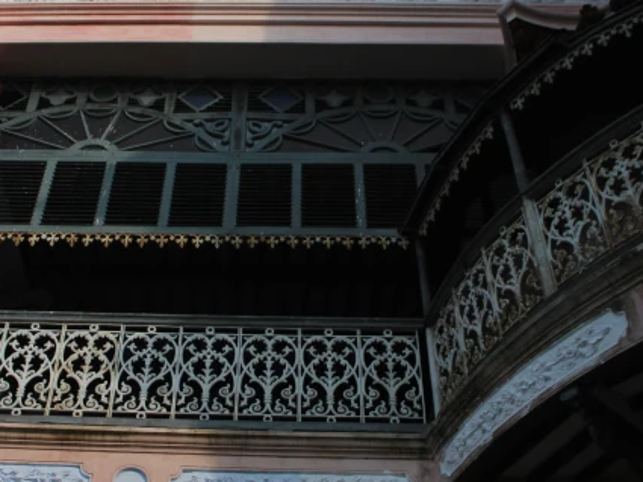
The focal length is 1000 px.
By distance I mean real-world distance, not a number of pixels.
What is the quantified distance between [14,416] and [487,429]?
10.3 feet

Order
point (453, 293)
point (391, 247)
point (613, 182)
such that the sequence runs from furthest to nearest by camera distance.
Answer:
point (391, 247), point (453, 293), point (613, 182)

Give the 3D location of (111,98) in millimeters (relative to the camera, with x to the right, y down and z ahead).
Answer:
(-2032, -1374, 9528)

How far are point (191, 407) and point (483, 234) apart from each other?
7.91 ft

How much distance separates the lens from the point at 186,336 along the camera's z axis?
7.18 meters

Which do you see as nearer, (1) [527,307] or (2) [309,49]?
(1) [527,307]

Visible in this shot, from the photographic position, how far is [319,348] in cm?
734

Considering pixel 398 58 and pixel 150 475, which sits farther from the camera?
pixel 398 58

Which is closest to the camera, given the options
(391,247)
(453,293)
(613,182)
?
(613,182)

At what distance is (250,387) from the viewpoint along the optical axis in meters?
7.33

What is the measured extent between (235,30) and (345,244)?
2.70 m

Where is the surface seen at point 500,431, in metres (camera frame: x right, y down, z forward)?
(1.00, 1.07, 5.72)

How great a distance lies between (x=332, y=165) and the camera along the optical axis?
876 centimetres

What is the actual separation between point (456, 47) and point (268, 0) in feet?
6.29

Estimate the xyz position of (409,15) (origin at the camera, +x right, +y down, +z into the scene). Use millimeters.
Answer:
(841, -2168, 9634)

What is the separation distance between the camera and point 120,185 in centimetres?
853

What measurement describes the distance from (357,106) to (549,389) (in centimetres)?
463

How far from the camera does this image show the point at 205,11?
31.5 ft

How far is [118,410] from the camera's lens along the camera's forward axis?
671cm

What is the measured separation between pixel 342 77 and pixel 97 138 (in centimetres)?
243

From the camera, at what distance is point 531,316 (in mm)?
5624

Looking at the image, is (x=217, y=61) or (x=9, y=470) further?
(x=217, y=61)

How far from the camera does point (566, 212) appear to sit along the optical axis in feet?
19.2
